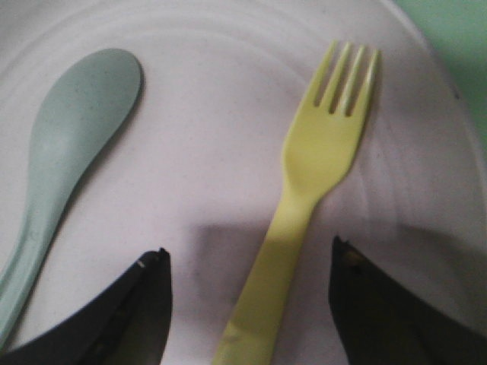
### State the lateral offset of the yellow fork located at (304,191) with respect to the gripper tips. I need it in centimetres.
right: 2.0 cm

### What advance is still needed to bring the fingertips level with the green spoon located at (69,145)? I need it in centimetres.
4.4 cm

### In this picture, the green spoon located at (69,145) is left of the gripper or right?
left

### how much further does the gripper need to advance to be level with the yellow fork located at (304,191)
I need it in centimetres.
2.9 cm

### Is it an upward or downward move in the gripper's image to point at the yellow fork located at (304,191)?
up

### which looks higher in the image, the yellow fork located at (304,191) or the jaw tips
the yellow fork located at (304,191)

